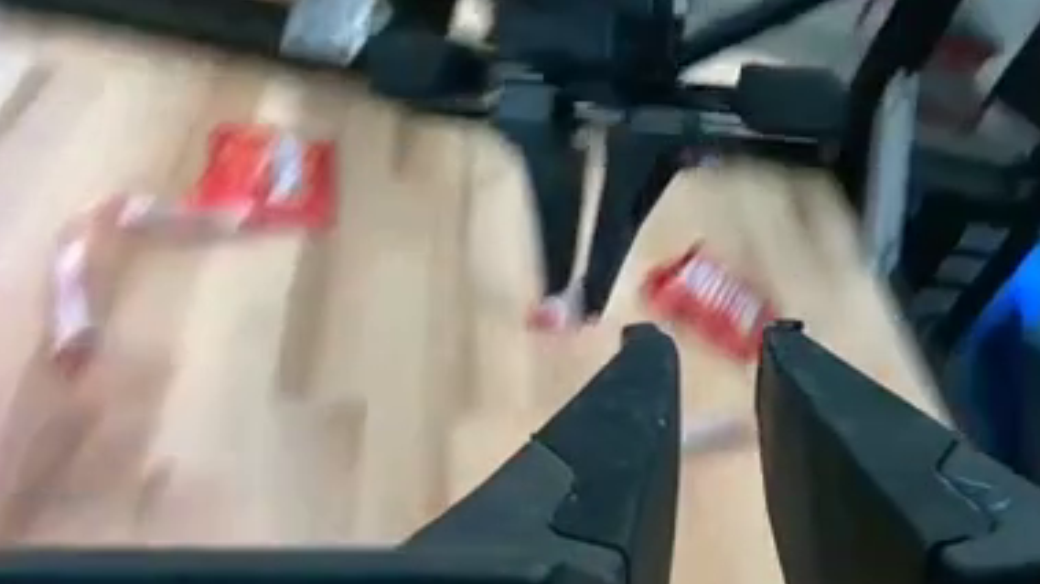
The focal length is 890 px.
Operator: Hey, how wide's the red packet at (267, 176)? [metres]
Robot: Around 0.072m across.
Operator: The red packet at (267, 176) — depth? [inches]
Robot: That's 20.8in.
